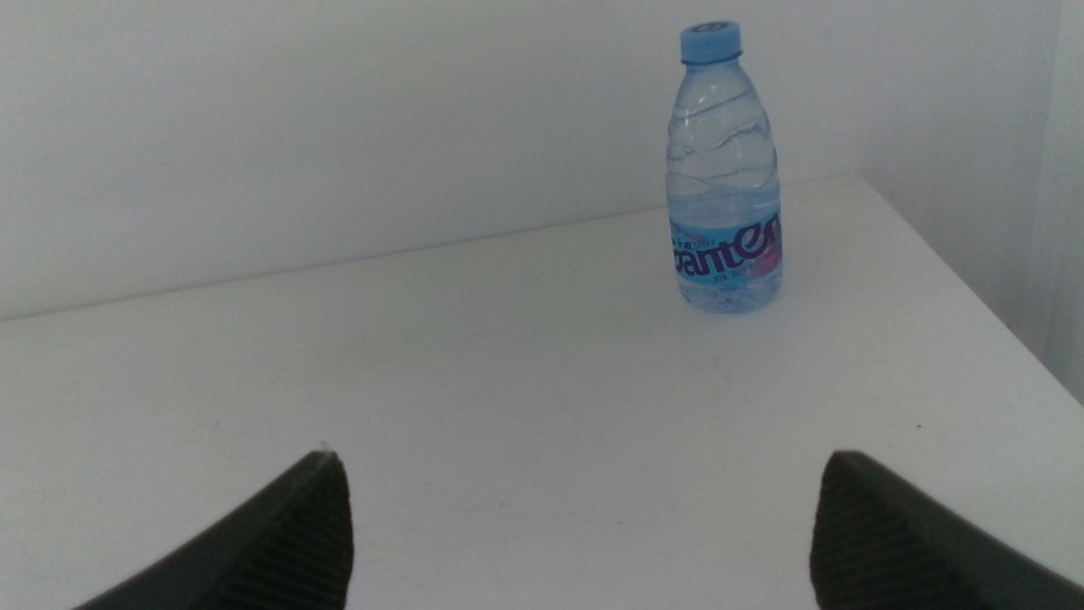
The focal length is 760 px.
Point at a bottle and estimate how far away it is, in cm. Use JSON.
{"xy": [720, 151], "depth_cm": 42.5}
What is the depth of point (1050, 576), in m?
0.081
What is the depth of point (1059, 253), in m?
0.592
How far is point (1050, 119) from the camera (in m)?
0.576
